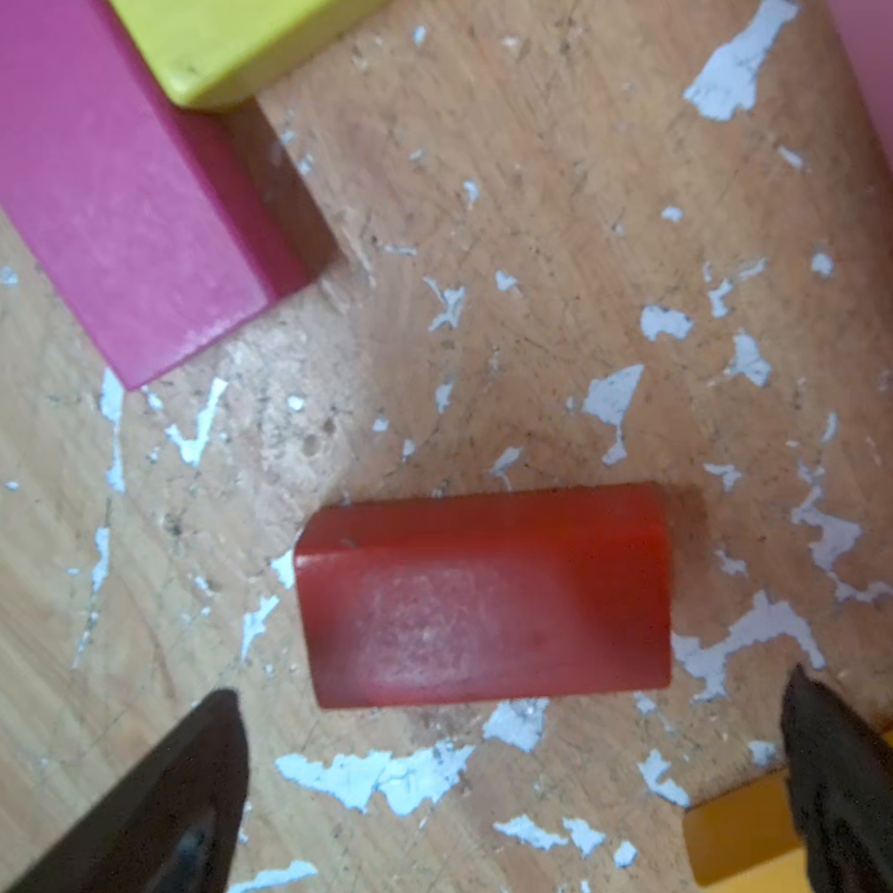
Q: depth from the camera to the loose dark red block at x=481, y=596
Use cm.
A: The depth is 10.4 cm.
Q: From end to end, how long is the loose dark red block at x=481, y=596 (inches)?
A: 2.4 in or so.
